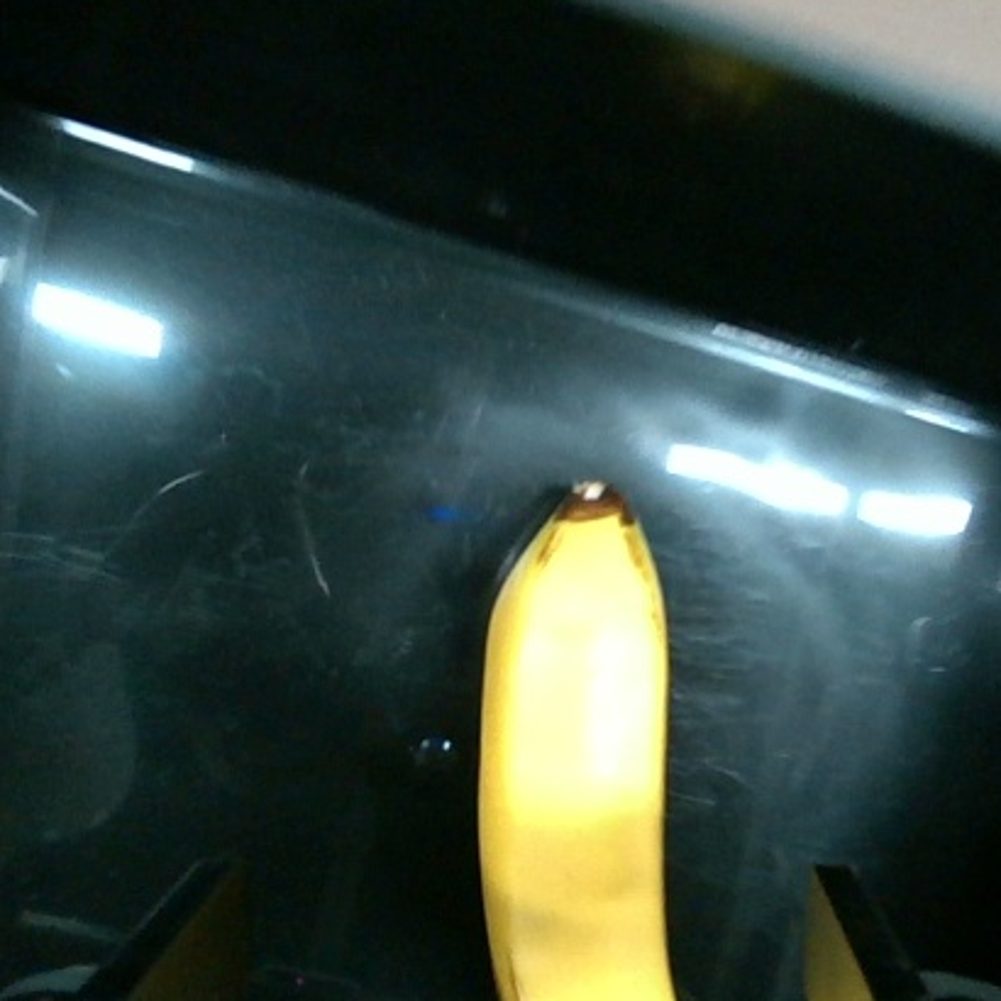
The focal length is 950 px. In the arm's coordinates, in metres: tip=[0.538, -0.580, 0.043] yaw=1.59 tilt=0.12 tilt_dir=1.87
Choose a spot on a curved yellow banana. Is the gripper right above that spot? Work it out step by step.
Curved yellow banana: pixel (574, 643)
Where the gripper would land: (523, 890)
Error right in the image: about 0.011 m
Error up in the image: about 0.046 m
Image right, in the arm's axes = (cos(yaw), sin(yaw)) = (cos(1.59), sin(1.59)) = (-0.019, 1.000)
Image up, in the arm's axes = (-sin(yaw), cos(yaw)) = (-1.000, -0.019)
Move = error right * image right + error up * image up = 0.011 * (-0.019, 1.000) + 0.046 * (-1.000, -0.019) = (-0.046, 0.010) m
Target = tip + move = (0.538, -0.580) + (-0.046, 0.010) = (0.492, -0.570) m
Length of the move = sqrt((-0.046)^2 + 0.010^2) = 0.047 m
Lined up (within 0.02 m)? 0.047 >= 0.02, so no
